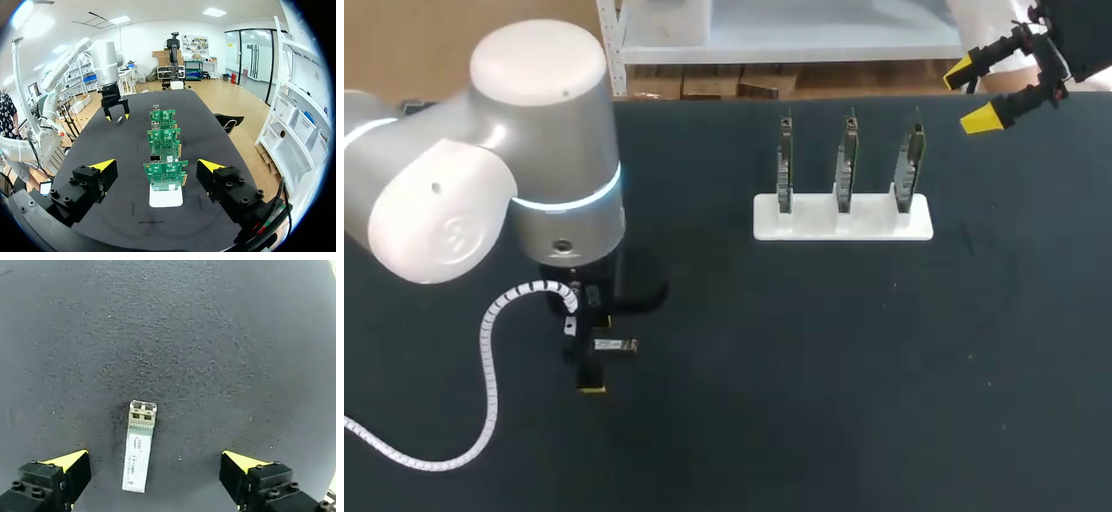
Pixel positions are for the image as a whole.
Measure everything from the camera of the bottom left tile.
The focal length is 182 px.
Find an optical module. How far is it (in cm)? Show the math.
Pixel: (138, 456)
Opposite edges: (126, 444), (150, 448)
Span in the image = √((150 - 126)² + (448 - 444)²) = 24 px
Actual span ≈ 1.3 cm
Depth = focal length · actual span / span in the image = 182 · 1.3 / 24 = 9.9 cm
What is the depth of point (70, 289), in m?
0.10
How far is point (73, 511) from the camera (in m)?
0.10
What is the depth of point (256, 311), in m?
0.10
